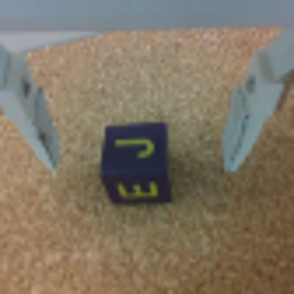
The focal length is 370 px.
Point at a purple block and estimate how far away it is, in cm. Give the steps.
Pixel: (134, 169)
Opposite edges: (136, 124), (136, 201)
Apparent size = 201 − 124 = 77 px
Physical size ≈ 4.3 cm
Distance from the camera = focal length × physical size / apparent size = 370 × 4.3 / 77 = 20.7 cm
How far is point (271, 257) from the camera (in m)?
0.19
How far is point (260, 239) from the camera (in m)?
0.19
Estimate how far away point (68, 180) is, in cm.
23.2
